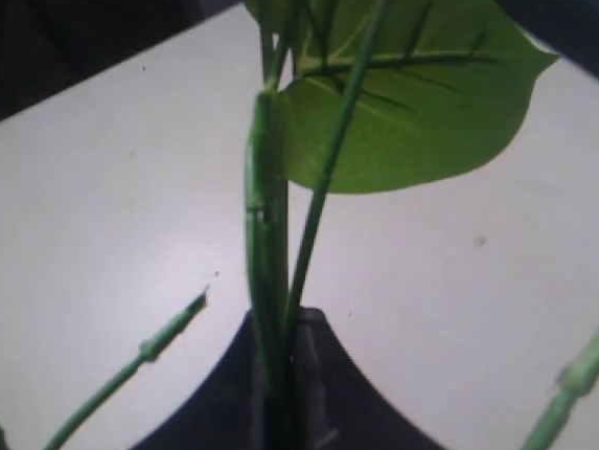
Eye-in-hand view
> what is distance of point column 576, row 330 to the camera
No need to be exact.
About 37 cm.
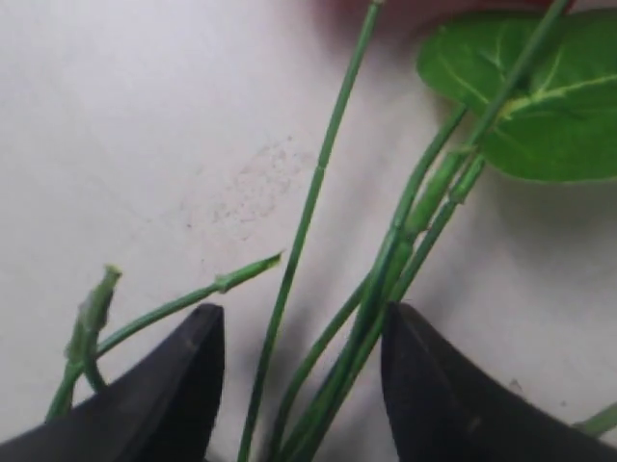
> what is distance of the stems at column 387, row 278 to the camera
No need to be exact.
About 14 cm.
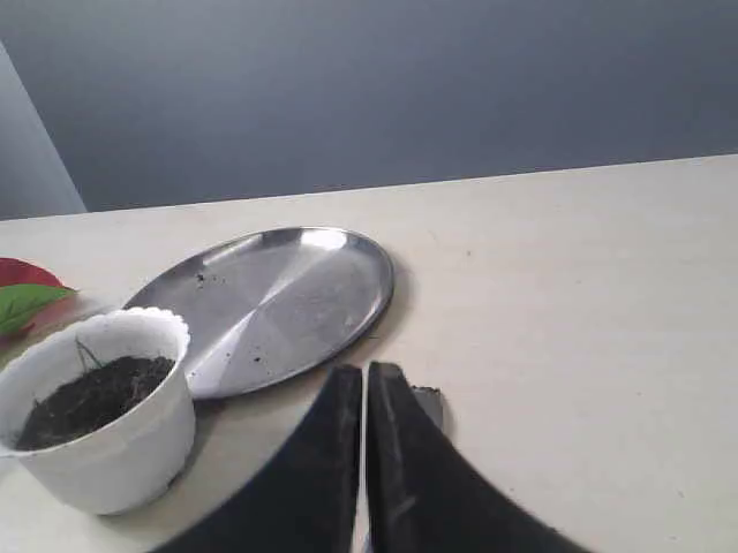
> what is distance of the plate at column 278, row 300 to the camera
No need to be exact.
About 52 cm.
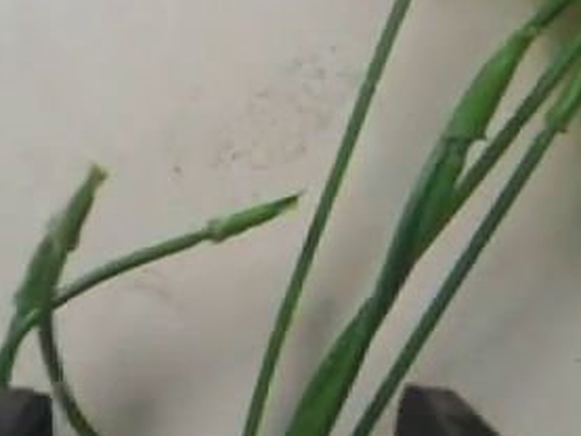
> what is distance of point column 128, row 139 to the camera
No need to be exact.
About 22 cm.
